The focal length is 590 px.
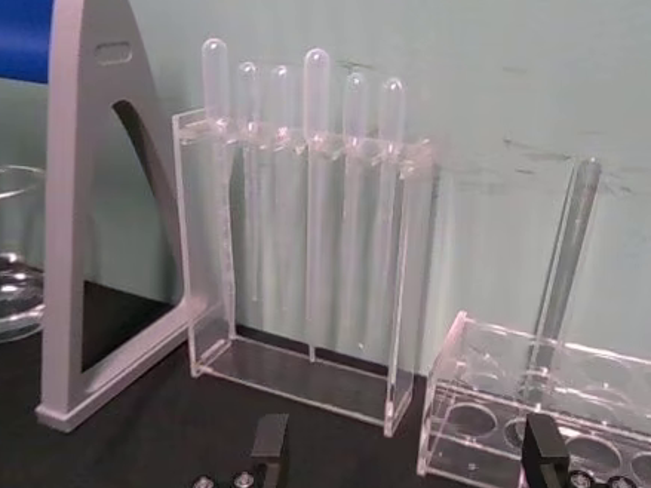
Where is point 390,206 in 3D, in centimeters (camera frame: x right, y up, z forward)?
(4.4, 2.5, 38.9)

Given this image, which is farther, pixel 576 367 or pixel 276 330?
pixel 276 330

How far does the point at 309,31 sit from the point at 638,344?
28.8cm

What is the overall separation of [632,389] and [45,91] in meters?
0.499

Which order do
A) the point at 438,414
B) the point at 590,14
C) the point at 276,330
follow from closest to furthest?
the point at 590,14
the point at 438,414
the point at 276,330

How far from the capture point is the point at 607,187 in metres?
0.325

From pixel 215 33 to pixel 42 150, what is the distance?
0.217 m

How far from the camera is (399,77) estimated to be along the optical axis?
1.176 feet

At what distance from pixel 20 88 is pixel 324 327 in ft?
1.074

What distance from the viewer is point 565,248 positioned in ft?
1.146

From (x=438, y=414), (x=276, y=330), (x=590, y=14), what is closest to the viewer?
(x=590, y=14)

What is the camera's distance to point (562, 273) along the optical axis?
355 millimetres

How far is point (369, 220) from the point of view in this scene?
0.399 metres

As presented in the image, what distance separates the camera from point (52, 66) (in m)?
0.336

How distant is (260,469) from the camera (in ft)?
0.478

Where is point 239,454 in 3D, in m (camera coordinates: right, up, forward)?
(-0.051, -0.126, 0.354)

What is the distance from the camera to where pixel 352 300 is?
0.430 m

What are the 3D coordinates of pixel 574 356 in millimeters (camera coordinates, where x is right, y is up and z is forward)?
(158, -72, 356)

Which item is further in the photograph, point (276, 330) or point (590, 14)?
point (276, 330)

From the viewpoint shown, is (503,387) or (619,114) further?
(503,387)

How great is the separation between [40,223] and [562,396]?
0.399 meters

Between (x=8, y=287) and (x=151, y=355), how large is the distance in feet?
0.408

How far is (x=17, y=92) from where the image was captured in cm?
51.7
